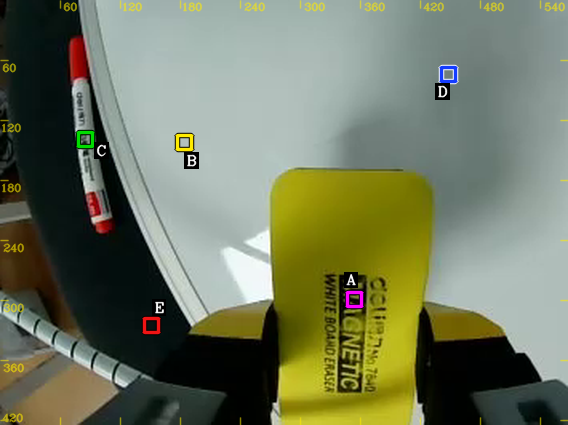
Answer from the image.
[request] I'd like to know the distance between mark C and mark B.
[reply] 84 millimetres
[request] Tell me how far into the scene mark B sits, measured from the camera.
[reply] 193 millimetres
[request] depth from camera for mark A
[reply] 96 millimetres
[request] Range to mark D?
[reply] 156 millimetres
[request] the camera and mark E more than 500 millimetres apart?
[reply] no
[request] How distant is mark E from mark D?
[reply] 255 millimetres
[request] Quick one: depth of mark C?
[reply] 206 millimetres
